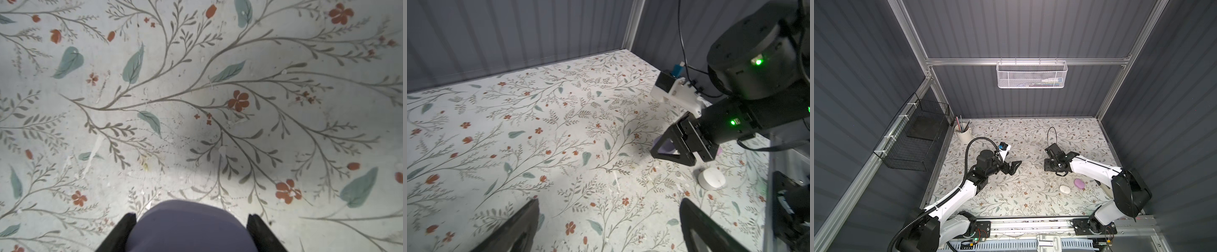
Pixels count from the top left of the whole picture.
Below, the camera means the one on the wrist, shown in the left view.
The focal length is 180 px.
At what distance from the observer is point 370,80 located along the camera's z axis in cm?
13.0

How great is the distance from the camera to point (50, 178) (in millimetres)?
158

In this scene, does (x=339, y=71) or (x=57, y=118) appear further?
(x=57, y=118)

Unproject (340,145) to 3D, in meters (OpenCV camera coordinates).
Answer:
(0.103, 0.014, 0.134)

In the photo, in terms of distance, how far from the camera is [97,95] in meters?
0.149

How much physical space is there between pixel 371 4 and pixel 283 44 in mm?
62

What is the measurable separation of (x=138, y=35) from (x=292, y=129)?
14.2 centimetres

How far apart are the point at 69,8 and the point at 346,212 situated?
273 mm

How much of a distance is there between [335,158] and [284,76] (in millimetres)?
68

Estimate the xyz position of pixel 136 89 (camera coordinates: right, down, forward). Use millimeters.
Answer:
(-55, -29, 146)

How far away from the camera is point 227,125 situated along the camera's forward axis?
0.463 ft

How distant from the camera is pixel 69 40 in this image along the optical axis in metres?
0.149

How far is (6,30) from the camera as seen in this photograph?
154 millimetres

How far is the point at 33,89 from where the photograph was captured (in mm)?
155

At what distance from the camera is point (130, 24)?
0.471 feet

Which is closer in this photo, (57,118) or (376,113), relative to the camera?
(376,113)
